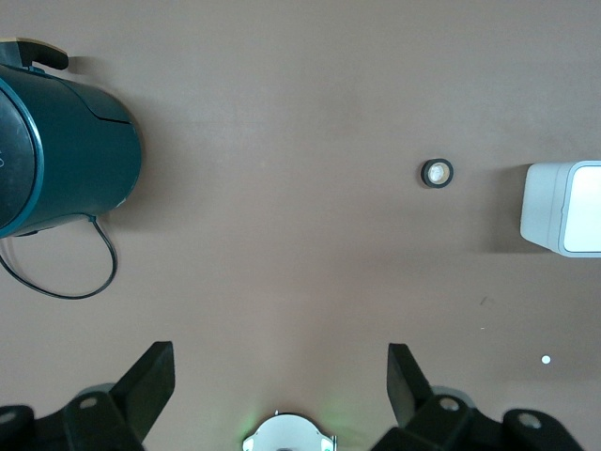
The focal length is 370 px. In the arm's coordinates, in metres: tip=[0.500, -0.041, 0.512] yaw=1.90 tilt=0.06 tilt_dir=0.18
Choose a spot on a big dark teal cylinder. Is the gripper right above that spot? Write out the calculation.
Big dark teal cylinder: pixel (56, 155)
Going straight down, the gripper lands at: (300, 221)
Offset right in the image ~ -0.286 m
Offset up in the image ~ 0.116 m
Image right, in the arm's axes = (cos(yaw), sin(yaw)) = (cos(1.90), sin(1.90)) = (-0.323, 0.946)
Image up, in the arm's axes = (-sin(yaw), cos(yaw)) = (-0.946, -0.323)
Move = offset right * image right + offset up * image up = -0.286 * (-0.323, 0.946) + 0.116 * (-0.946, -0.323) = (-0.017, -0.308) m
New position = tip + move = (0.500, -0.041) + (-0.017, -0.308) = (0.483, -0.349) m
Distance to move = sqrt((-0.017)**2 + (-0.308)**2) = 0.308 m
Lined up (within 0.02 m)? 0.308 >= 0.02, so no
